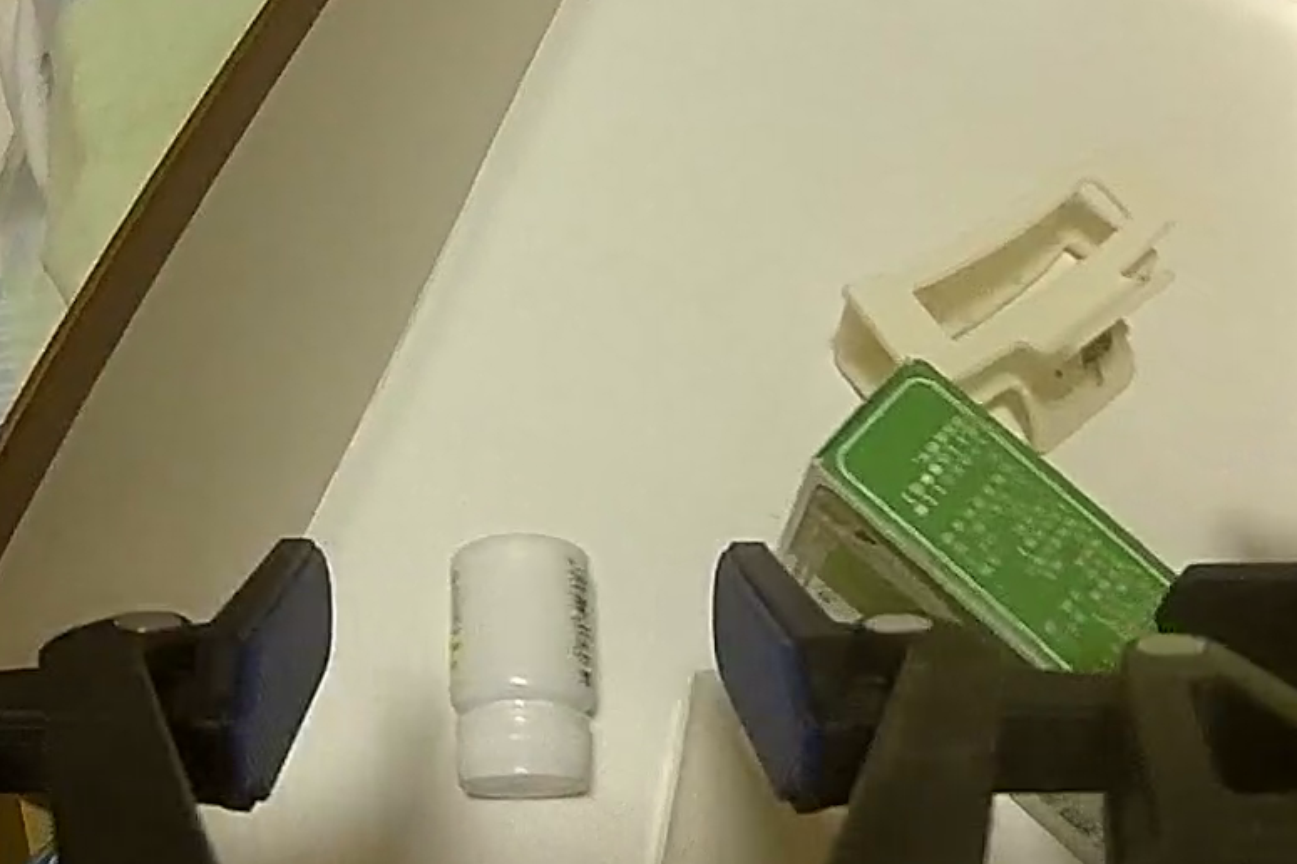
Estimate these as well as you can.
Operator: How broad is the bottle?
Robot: 2.8 cm.
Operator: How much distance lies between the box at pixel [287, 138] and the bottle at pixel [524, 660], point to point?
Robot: 10.4 cm.
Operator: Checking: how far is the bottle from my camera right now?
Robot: 22.3 cm.
